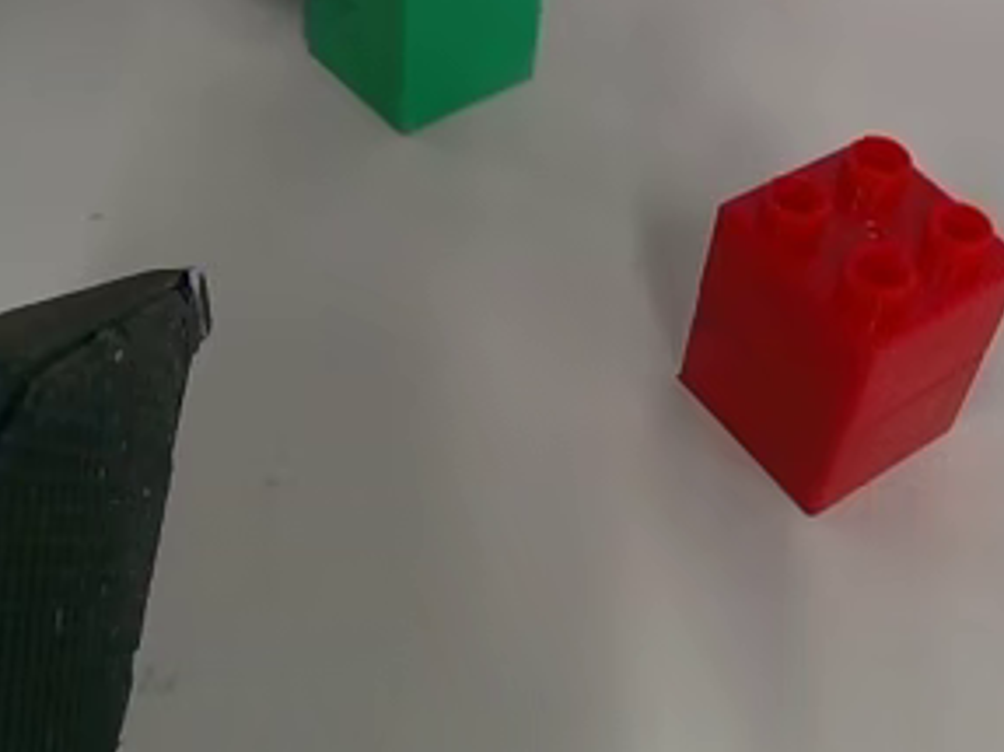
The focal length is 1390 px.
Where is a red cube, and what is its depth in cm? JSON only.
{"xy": [855, 313], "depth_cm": 17.7}
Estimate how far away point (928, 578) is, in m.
0.194
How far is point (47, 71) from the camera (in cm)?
24.9
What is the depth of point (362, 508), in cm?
19.1
